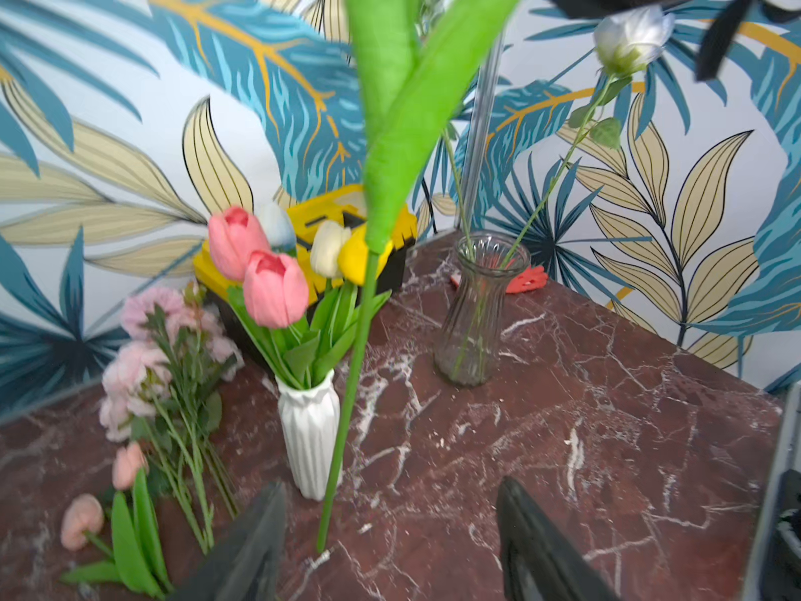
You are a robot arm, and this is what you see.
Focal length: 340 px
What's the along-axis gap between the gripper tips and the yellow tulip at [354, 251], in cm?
It's 17.3 cm.
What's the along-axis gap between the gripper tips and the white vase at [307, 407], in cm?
It's 17.7 cm.
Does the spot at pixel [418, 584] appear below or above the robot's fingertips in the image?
In the image, the spot at pixel [418, 584] is below the robot's fingertips.
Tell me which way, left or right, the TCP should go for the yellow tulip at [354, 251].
I'm going with left.
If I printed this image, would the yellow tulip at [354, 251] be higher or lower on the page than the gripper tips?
In the image, the yellow tulip at [354, 251] appears higher than the gripper tips.
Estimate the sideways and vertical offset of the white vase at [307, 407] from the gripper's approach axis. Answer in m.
Move the gripper 0.076 m left and 0.140 m down.
